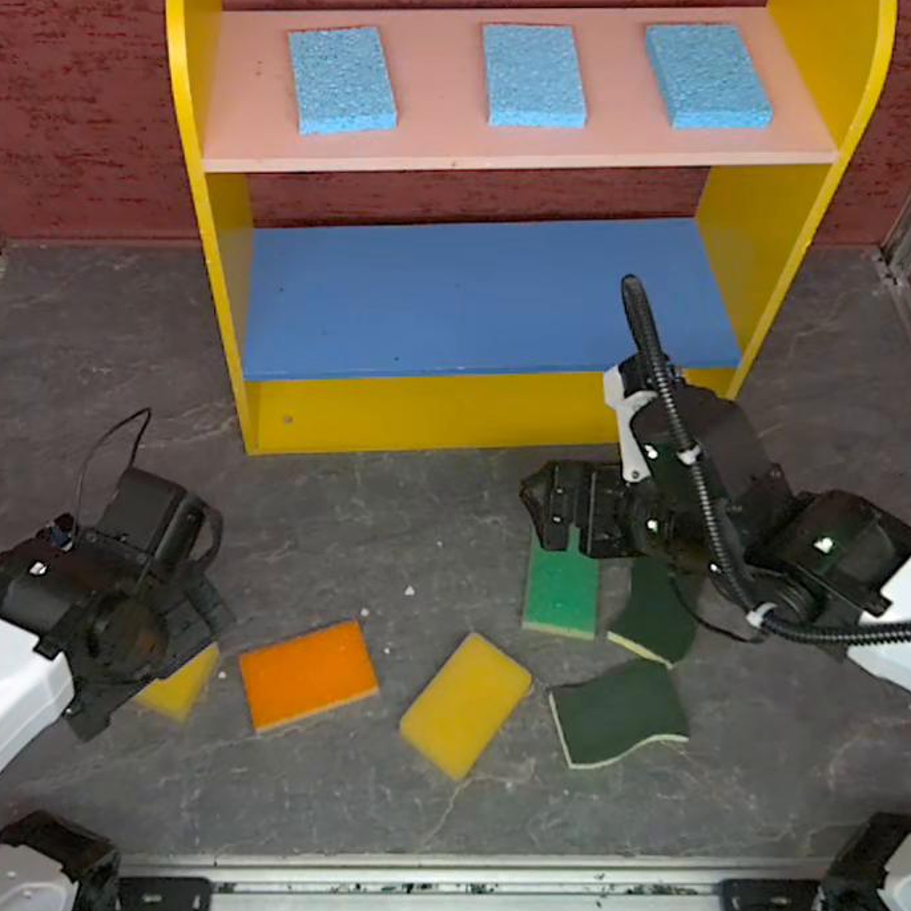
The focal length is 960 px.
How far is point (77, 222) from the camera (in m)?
1.256
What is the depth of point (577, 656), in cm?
90.7
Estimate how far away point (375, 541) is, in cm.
98.3
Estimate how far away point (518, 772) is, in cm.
84.2
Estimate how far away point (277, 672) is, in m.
0.879
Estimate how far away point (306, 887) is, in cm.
79.1
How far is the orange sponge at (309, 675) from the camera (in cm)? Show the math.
Physical span ~ 12.3 cm
Edge pixels: (243, 693), (375, 657)
Span in the image = sqrt((375 - 243)**2 + (693 - 657)**2) = 137 px
Distance = focal length * physical span / span in the image = 960 * 12.3 / 137 = 86.2 cm
